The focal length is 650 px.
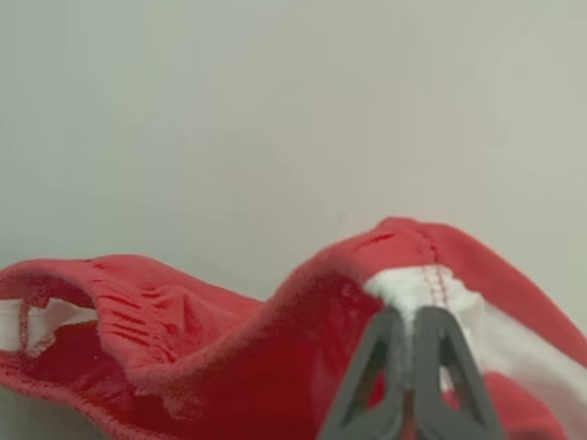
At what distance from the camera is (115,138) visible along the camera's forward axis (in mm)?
392

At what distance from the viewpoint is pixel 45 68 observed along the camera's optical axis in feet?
1.222

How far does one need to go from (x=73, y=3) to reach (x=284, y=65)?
11.0 cm

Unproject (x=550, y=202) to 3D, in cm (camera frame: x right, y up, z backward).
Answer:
(17.6, 1.3, -42.5)

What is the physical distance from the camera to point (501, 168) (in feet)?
1.355

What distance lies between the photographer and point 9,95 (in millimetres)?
375

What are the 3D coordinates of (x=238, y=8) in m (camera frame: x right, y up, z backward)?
(-0.027, 0.112, -0.370)

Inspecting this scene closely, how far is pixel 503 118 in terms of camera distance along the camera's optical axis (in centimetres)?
40.0

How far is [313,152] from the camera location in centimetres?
40.2

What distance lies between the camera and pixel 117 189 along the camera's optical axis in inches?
15.87

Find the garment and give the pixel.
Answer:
(189,391)

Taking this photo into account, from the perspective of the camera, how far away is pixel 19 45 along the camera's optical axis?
36.5 centimetres

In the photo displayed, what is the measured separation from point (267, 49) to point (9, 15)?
0.128 meters

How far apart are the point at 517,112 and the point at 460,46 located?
5.6cm

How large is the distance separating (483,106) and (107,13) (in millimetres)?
216

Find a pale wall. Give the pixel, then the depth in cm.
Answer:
(401,8), 37.4 cm
